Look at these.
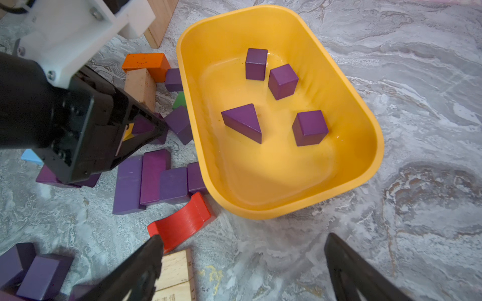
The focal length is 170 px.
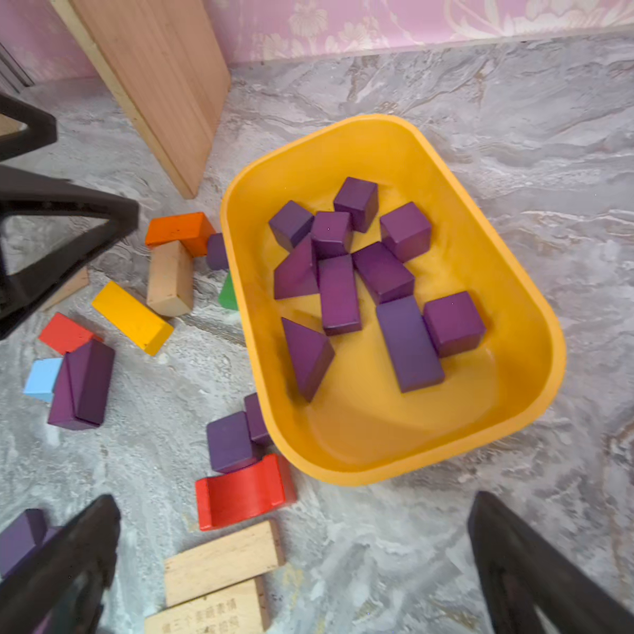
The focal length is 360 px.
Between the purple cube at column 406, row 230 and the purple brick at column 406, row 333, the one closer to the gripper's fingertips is the purple brick.
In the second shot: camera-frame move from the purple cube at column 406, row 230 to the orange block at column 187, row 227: 19 centimetres to the left, 2 centimetres up and 7 centimetres forward
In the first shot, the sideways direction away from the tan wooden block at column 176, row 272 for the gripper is right.
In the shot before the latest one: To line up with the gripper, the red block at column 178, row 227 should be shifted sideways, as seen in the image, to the right.
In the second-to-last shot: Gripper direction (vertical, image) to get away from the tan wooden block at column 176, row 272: up.
